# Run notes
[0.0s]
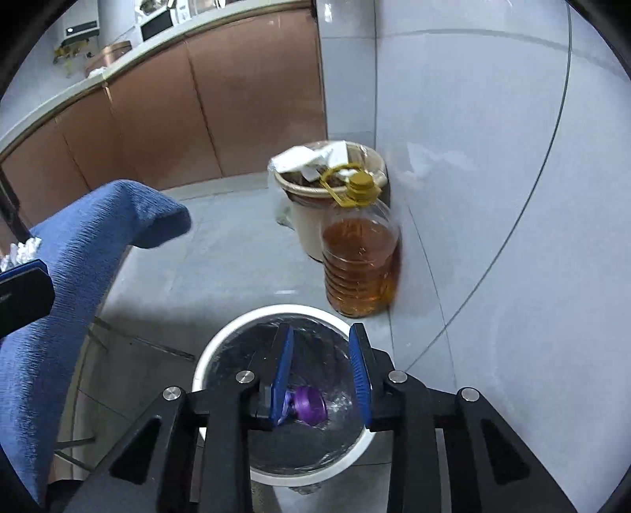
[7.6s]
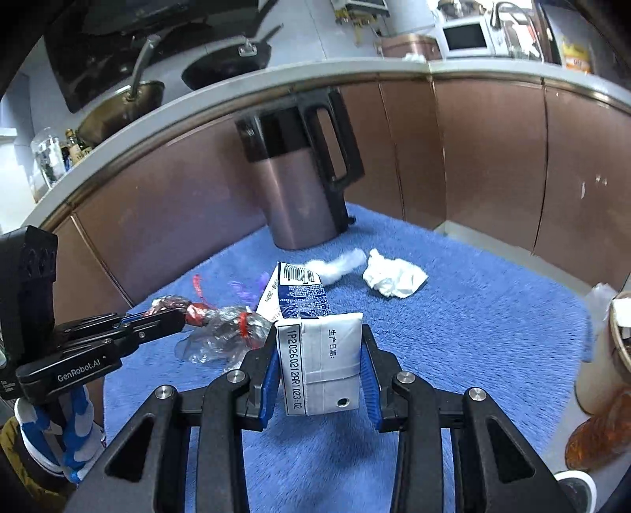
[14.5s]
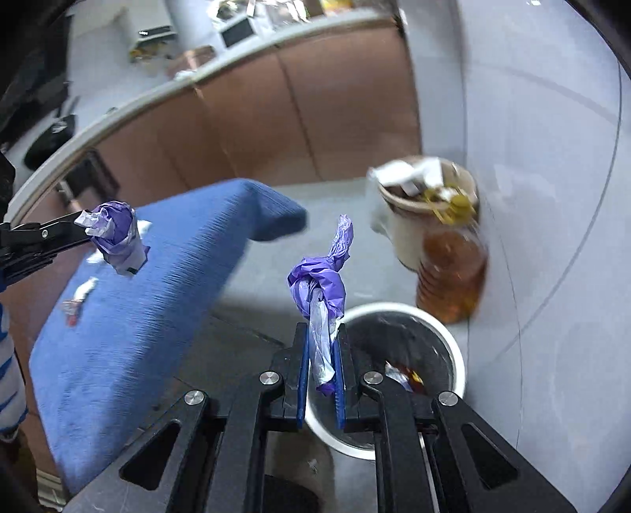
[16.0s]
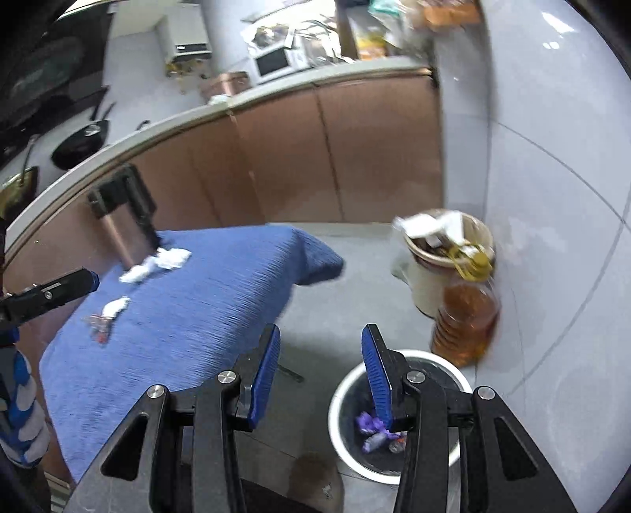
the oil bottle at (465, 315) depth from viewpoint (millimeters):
489
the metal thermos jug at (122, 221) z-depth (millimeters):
442
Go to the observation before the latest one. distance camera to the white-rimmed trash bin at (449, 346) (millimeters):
310
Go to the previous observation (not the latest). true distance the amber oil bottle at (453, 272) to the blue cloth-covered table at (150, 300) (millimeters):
528
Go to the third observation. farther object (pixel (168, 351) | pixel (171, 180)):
pixel (171, 180)
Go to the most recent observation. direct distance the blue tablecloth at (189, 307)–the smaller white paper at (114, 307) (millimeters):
222
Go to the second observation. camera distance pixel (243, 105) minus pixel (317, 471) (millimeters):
275
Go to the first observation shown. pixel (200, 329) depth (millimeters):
608
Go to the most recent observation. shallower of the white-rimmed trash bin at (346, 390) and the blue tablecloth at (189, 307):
blue tablecloth
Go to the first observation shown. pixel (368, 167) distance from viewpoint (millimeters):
587
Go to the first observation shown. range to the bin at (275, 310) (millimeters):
332
